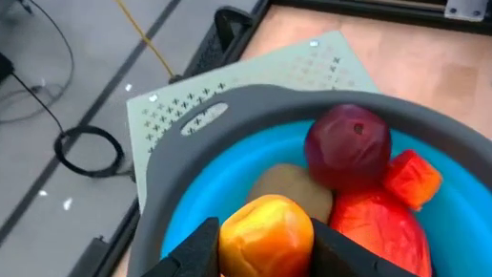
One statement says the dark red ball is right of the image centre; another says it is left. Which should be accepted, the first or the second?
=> The first
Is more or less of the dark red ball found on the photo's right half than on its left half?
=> More
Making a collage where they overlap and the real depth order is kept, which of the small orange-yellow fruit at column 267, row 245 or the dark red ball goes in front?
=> The small orange-yellow fruit
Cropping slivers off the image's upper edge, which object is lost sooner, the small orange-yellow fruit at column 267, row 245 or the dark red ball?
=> The dark red ball
